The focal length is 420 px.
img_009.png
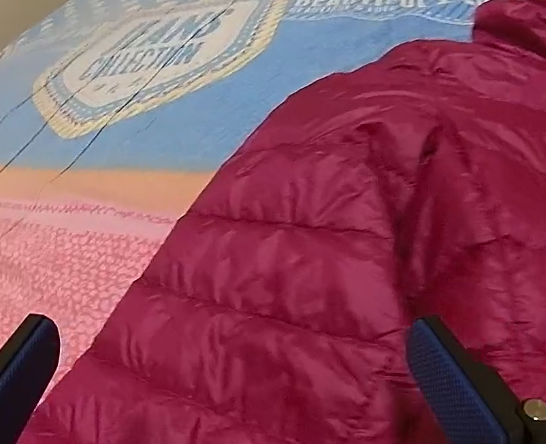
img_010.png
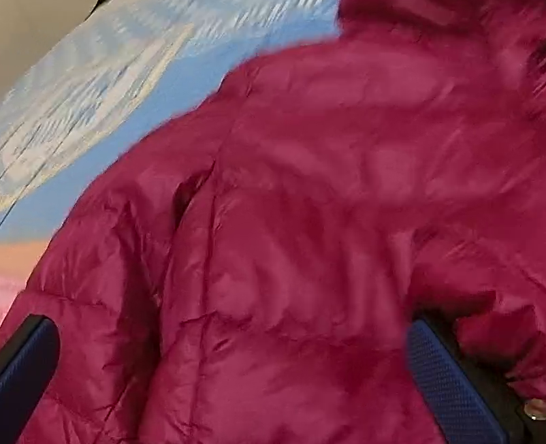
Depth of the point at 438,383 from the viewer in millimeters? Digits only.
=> 93
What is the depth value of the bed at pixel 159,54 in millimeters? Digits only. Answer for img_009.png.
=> 447
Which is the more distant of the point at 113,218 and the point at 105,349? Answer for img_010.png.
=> point at 113,218
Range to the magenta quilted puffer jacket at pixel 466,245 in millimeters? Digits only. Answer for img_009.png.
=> 165
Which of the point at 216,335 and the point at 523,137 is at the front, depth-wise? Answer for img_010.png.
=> point at 216,335
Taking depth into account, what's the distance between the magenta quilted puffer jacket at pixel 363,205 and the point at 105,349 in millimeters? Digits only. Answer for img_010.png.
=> 120
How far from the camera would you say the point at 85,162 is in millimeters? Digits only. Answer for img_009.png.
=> 325
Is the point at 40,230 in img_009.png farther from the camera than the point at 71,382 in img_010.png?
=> yes
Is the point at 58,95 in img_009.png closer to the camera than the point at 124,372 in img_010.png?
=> no
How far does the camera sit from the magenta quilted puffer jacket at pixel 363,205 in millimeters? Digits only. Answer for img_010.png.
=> 165
